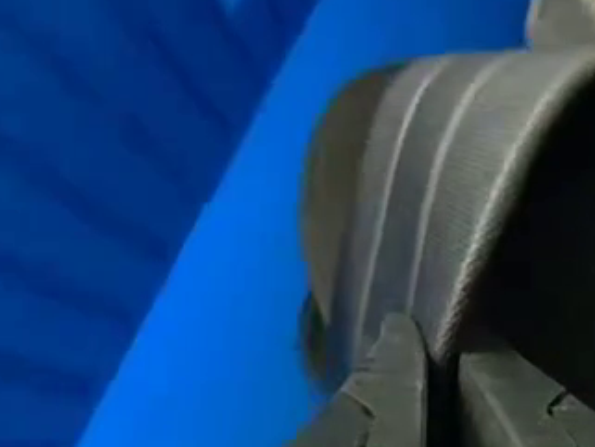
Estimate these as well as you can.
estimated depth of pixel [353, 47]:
309 mm
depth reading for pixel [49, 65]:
215 mm
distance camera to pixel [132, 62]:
242 mm
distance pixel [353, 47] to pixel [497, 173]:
237 mm
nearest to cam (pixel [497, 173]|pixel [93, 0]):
pixel [497, 173]
